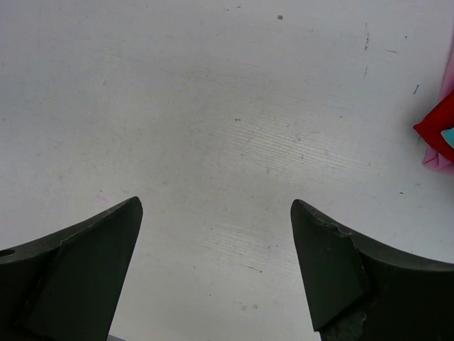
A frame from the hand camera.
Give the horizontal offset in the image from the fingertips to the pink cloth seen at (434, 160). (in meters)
0.252 m right.

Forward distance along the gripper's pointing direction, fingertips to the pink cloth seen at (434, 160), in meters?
I'd say 0.140 m.

